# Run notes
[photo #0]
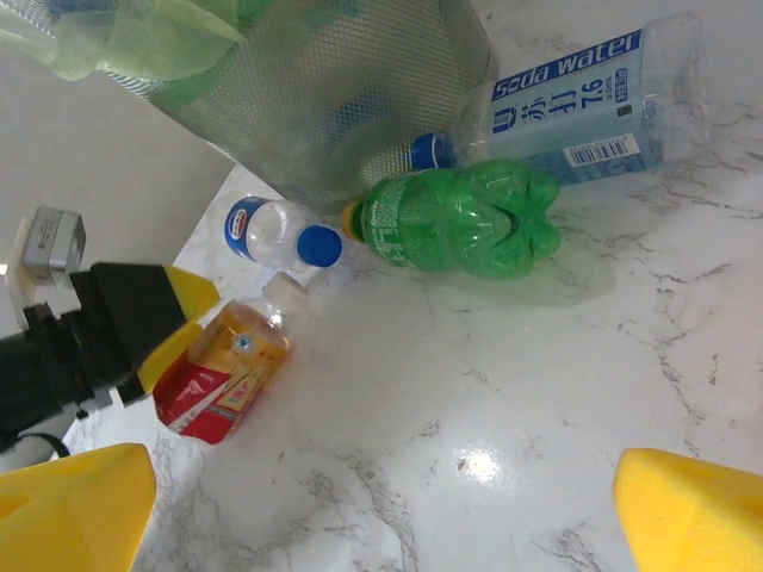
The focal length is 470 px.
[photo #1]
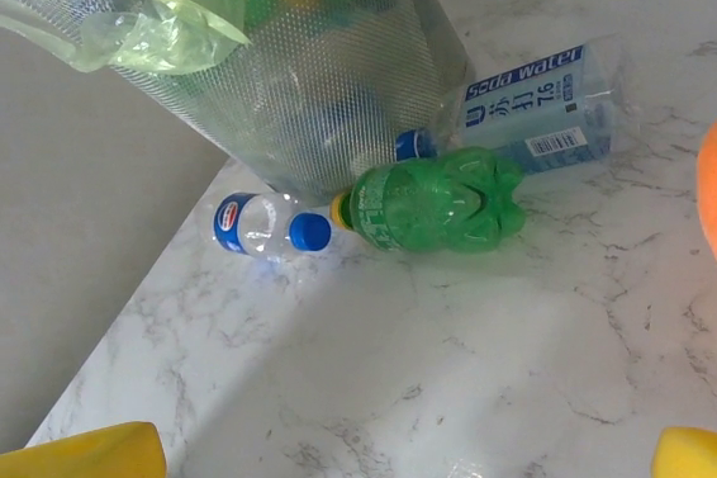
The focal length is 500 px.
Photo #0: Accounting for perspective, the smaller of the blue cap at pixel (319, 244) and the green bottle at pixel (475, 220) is the blue cap.
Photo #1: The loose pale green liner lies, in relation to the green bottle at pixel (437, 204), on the left side of it in the image.
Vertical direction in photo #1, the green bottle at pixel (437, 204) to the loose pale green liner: up.
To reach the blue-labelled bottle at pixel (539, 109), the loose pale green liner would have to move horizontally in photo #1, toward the right.
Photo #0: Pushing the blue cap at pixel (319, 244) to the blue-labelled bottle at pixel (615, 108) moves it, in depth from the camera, closer
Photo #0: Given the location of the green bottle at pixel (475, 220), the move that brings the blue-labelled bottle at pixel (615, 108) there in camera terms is 61 millimetres left, 49 millimetres down and 16 millimetres forward.
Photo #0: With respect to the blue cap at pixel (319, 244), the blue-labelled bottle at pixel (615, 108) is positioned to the right in the frame.
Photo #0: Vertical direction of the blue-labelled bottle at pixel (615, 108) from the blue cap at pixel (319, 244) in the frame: up
